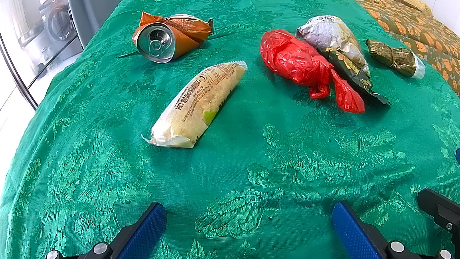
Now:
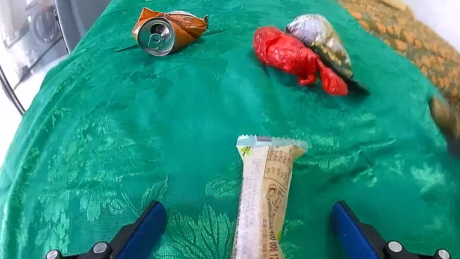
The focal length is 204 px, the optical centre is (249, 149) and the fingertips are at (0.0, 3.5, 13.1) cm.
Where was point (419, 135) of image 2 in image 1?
[440, 158]
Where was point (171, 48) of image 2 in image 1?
[172, 56]
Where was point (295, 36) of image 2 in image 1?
[307, 40]
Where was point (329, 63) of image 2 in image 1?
[345, 73]
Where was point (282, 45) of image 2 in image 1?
[291, 53]
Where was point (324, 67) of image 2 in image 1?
[338, 79]
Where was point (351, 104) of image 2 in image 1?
[368, 121]
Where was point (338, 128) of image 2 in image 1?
[350, 153]
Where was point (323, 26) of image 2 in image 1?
[339, 29]
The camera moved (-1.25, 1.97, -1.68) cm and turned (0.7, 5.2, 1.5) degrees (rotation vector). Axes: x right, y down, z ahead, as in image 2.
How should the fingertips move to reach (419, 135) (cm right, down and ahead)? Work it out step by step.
In image 1: (440, 158)
Lens distortion: too large to triangulate
Estimated depth ≈ 16.2 cm
Right of the camera ≈ 18.2 cm
Down from the camera ≈ -1.5 cm
Offset = (right, down, depth) - fingertips = (18.2, -1.5, 16.2) - (0.0, 3.5, 13.1) = (18.2, -5.0, 3.1) cm
Is that point where the fingertips would close? no
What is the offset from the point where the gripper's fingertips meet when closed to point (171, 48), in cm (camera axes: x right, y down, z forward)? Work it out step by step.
In image 1: (172, 56)
Lens distortion: too large to triangulate
Estimated depth ≈ 20.4 cm
Right of the camera ≈ -9.2 cm
Down from the camera ≈ -11.7 cm
Offset = (right, down, depth) - fingertips = (-9.2, -11.7, 20.4) - (0.0, 3.5, 13.1) = (-9.2, -15.2, 7.3) cm
Is that point where the fingertips would close? no
